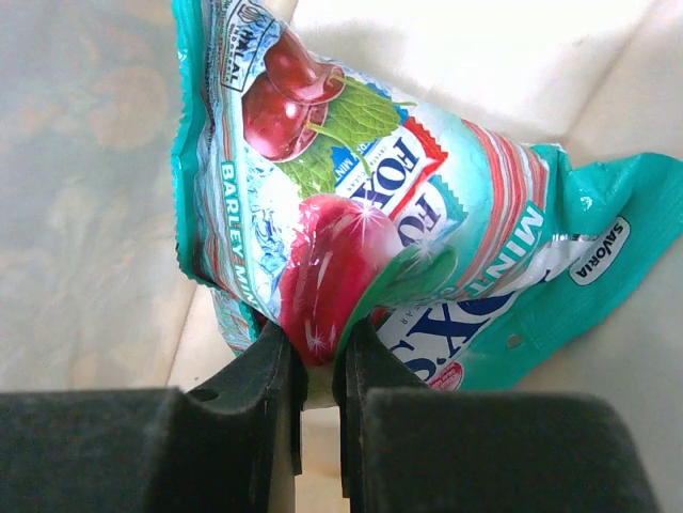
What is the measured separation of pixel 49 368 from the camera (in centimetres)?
22.6

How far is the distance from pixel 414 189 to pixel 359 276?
0.092 feet

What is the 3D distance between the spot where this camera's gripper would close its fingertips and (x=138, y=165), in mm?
112

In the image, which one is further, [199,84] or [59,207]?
[59,207]

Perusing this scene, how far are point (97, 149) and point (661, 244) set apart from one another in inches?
9.10

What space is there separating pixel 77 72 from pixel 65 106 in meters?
0.016

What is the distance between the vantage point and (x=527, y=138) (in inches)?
7.04

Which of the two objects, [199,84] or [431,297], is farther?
[431,297]

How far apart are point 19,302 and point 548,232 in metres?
0.242

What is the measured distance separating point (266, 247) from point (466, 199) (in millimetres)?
57

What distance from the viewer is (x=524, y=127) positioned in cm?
17.7

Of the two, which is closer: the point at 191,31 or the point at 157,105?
the point at 191,31

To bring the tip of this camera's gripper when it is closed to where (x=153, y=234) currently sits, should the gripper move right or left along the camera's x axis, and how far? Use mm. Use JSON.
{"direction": "left", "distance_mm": 85}

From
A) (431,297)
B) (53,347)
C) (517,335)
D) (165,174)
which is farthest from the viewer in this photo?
(53,347)

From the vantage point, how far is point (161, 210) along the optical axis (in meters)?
0.194

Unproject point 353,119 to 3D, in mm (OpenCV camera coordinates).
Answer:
(2, -36, 107)

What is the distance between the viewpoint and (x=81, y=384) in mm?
233

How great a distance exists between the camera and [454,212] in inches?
4.51

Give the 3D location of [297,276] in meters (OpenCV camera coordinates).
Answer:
(-0.011, 0.004, 0.098)

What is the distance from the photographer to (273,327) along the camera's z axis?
0.373 ft

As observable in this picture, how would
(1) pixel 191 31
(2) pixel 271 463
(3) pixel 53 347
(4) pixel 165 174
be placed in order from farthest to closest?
1. (3) pixel 53 347
2. (4) pixel 165 174
3. (1) pixel 191 31
4. (2) pixel 271 463

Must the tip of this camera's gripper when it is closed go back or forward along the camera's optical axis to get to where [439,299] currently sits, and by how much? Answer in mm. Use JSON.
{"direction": "back", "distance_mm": 20}

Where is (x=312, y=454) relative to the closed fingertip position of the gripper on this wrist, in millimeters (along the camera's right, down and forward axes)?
(-13, 99, 103)

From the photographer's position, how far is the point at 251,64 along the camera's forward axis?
0.339 feet

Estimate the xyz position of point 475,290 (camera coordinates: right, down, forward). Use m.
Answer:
(0.042, 0.010, 0.134)

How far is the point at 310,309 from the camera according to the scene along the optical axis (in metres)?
0.101

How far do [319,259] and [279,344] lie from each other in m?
0.024
